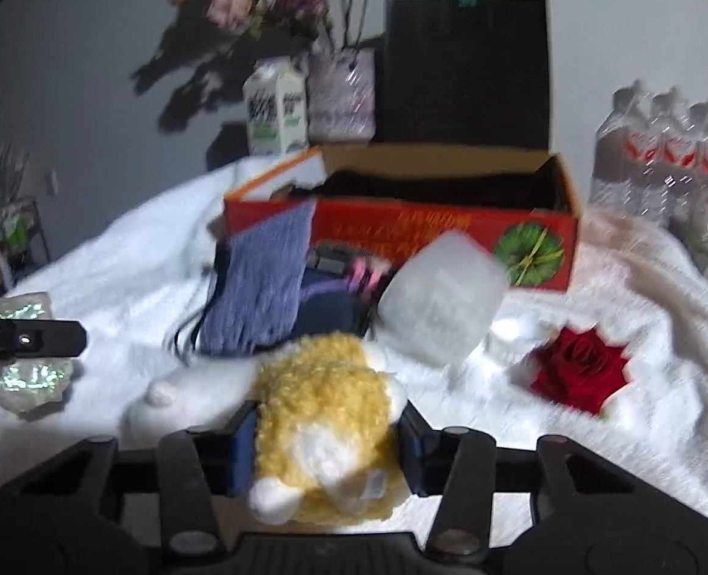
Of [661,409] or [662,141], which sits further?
[662,141]

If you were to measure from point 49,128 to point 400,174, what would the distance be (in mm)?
1415

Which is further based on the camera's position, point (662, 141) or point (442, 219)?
point (662, 141)

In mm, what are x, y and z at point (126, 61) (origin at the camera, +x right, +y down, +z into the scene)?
(-607, -623, 1001)

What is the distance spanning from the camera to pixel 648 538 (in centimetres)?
4.8

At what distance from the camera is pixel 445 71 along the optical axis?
0.599 metres

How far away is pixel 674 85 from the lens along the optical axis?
1.686 ft

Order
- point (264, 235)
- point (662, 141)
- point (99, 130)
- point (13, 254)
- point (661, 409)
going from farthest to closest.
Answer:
point (13, 254) → point (99, 130) → point (662, 141) → point (264, 235) → point (661, 409)

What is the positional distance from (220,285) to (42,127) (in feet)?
5.027

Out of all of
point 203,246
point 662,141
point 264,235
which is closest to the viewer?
point 264,235

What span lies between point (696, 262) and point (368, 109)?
0.526m

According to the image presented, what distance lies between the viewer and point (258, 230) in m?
0.364

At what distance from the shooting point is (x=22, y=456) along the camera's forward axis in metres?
0.209

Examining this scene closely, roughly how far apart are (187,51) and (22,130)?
41.72 inches

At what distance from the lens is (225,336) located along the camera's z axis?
0.957 ft

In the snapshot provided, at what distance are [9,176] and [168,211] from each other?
5.740 feet

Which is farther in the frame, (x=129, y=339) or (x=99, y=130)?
(x=99, y=130)

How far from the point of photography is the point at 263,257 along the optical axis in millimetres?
321

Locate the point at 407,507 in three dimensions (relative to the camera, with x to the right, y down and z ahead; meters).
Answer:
(0.026, 0.101, 0.190)

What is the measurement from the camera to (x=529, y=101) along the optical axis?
1.809 ft

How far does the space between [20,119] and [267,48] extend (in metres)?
1.300

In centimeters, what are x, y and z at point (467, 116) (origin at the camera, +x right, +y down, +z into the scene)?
(16.7, -24.8, 60.8)

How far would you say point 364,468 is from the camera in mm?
111
